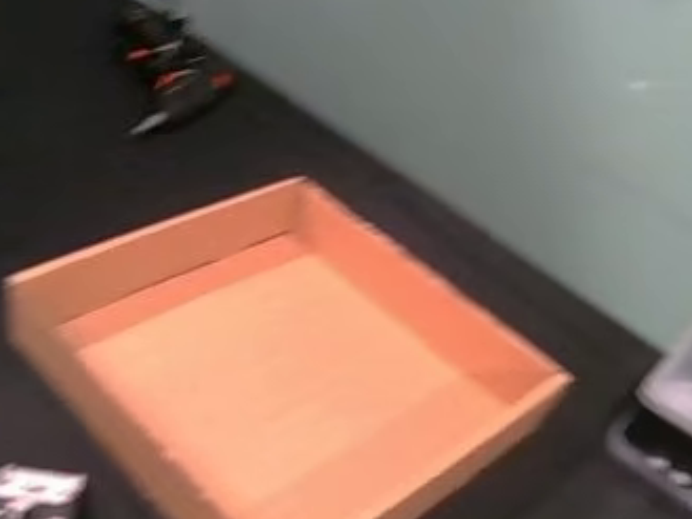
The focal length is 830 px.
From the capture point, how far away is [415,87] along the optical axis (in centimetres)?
94.9

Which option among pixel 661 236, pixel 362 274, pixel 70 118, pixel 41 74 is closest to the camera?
pixel 362 274

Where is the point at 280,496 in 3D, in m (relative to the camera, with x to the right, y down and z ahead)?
(-0.030, 0.109, 0.372)

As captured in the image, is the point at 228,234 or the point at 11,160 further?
the point at 11,160

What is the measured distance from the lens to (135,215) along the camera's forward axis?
51.5 cm

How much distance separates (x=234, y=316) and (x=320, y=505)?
128mm

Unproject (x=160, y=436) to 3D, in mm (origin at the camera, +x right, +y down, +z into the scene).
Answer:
(-87, 84, 381)

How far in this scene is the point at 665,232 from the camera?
0.805 meters

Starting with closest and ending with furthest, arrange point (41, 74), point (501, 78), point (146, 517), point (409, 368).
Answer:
point (146, 517), point (409, 368), point (41, 74), point (501, 78)

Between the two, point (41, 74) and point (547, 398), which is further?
point (41, 74)

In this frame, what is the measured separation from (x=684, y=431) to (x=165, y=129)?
0.390 m

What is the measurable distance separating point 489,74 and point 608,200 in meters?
0.174

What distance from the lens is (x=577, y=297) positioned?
562 millimetres

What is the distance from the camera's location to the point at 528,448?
17.52 inches

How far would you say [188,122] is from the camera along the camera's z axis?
62.1 cm

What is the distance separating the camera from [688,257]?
0.798m

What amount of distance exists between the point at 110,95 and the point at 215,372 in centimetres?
29.6

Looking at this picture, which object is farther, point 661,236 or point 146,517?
point 661,236

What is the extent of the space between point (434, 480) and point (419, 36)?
655 mm

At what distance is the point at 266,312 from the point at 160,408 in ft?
0.325

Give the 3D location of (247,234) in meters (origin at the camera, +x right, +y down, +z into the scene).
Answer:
(-0.061, -0.015, 0.506)

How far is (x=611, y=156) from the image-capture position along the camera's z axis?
81.9cm

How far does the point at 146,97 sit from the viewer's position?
0.635m
